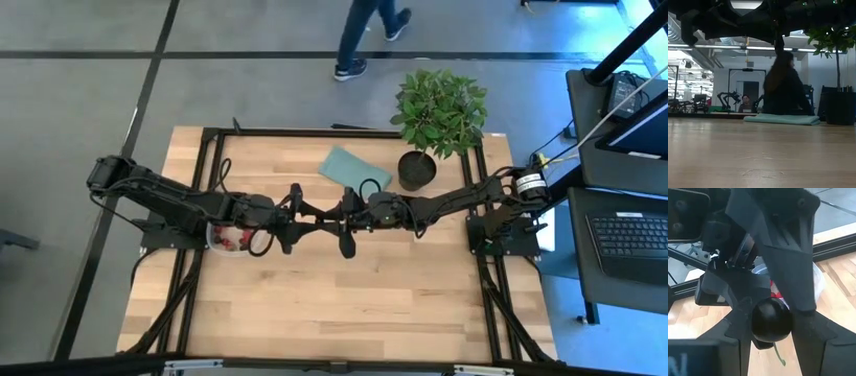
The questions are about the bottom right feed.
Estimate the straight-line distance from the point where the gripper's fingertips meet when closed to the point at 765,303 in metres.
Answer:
0.013

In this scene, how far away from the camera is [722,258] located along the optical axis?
154 mm

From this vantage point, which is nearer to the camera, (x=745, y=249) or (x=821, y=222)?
(x=745, y=249)

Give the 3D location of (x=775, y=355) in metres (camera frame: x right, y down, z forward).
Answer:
(0.025, 0.132, 0.306)

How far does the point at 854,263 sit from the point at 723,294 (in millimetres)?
432

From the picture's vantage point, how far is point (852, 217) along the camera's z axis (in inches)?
106.55

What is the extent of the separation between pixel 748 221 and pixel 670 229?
0.232ft

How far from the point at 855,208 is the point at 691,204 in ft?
11.531

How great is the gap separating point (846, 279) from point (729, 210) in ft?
1.274

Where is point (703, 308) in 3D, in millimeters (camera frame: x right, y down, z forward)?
(-169, 75, 479)

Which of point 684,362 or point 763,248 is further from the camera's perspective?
point 763,248

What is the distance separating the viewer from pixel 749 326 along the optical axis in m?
0.092

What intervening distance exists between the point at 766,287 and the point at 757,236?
0.054m

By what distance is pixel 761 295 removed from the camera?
0.431 feet

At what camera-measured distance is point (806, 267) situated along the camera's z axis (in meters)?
0.090

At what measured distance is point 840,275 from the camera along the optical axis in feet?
1.439

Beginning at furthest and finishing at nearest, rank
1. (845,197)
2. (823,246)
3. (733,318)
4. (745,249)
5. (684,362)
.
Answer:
1. (845,197)
2. (823,246)
3. (745,249)
4. (733,318)
5. (684,362)

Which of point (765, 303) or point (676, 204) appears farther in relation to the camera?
point (676, 204)

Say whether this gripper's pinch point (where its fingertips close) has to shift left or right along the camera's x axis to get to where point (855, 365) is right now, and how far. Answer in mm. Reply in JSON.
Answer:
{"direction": "right", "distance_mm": 19}

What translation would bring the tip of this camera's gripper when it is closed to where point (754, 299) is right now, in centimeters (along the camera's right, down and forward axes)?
(-1.3, -0.5, 1.5)

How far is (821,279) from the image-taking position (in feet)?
1.232

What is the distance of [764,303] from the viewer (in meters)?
0.099

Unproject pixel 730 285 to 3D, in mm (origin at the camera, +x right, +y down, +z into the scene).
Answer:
(-25, 3, 131)

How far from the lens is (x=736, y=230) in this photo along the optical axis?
145 millimetres

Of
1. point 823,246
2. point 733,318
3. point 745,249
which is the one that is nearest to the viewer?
point 733,318

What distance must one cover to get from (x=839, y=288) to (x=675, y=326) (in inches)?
16.96

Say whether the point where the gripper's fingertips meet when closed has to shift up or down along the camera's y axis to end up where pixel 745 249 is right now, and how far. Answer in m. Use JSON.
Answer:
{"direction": "up", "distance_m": 0.048}
